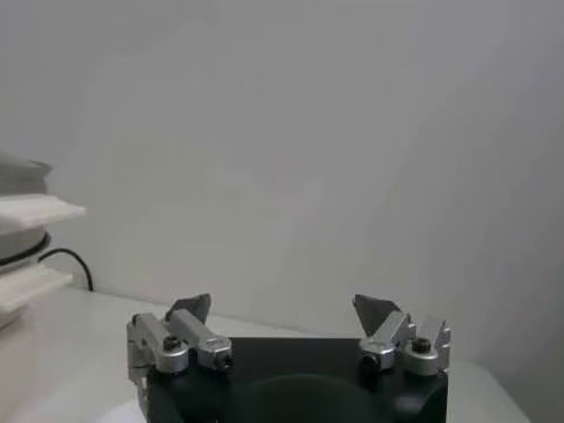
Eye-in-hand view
1. Pixel (75, 406) — depth in inches? Tell me briefly.
I'd say 13.7 inches.
2. At what distance from the camera does pixel (386, 243) appear in inches? Tell me briefly.
Depth: 22.4 inches.
3. Calculate the distance from pixel (75, 406) to pixel (82, 197). (in inches) Tell me briefly.
Approximately 14.8 inches.
4. What's the distance from my viewpoint to pixel (255, 30) in inches? Tell me briefly.
Approximately 22.1 inches.
5. Please give distance of pixel (255, 30) from pixel (175, 366). (in inches) Tell me briefly.
That's roughly 21.1 inches.
6. Compare pixel (175, 366) with pixel (82, 197): which one is closer to the camera? Tell me briefly.
Going with pixel (175, 366).
7. At what distance from the camera does pixel (109, 95) appear in inches? Tell me briefly.
Roughly 23.6 inches from the viewpoint.
